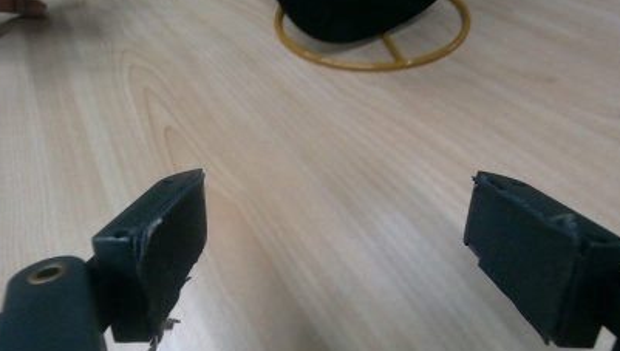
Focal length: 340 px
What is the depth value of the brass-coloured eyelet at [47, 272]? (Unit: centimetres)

6.1

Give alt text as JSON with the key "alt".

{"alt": "Two dark gripper jaws over a pale wood-grain surface, with a black object and a yellowish ring at the top"}

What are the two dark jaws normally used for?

Gripping and holding objects

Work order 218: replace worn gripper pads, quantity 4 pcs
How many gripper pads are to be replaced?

4 pcs

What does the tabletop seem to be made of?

It seems to be made of wood or a wood-look laminate with a pale grain.

